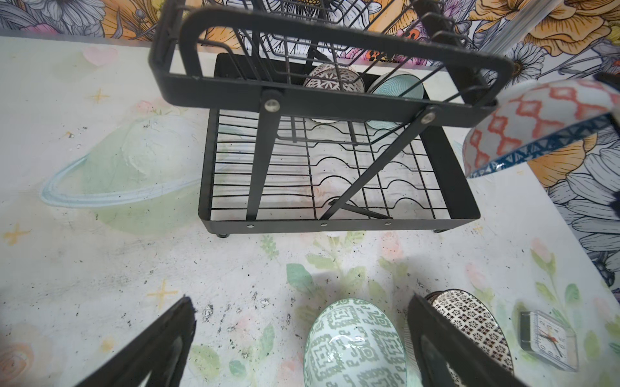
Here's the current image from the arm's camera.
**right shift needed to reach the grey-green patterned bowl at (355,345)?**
Yes.

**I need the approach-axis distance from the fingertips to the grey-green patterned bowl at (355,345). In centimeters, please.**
About 10.6 cm.

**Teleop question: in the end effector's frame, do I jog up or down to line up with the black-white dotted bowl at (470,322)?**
Down.

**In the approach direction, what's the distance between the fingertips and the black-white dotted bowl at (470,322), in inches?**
About 4.6 in.

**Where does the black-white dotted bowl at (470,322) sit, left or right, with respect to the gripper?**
Right.

